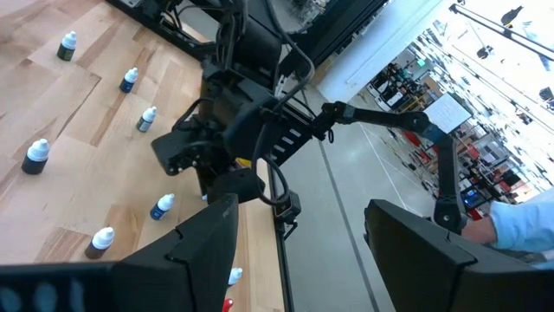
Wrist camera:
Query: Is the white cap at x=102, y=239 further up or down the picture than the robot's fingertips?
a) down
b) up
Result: a) down
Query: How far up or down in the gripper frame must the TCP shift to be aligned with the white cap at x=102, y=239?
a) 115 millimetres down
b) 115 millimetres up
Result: a) 115 millimetres down
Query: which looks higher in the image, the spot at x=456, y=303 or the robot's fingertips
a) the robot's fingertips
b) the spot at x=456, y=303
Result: a) the robot's fingertips
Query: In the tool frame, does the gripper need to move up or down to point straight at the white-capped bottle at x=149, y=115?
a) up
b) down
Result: b) down
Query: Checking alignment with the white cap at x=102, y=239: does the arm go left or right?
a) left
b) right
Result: a) left
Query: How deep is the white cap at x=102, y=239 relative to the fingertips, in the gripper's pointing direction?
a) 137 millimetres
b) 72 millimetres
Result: a) 137 millimetres
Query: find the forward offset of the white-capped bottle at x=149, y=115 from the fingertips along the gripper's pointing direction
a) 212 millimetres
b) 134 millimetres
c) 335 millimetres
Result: c) 335 millimetres
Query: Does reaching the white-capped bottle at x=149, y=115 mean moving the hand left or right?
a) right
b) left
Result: b) left
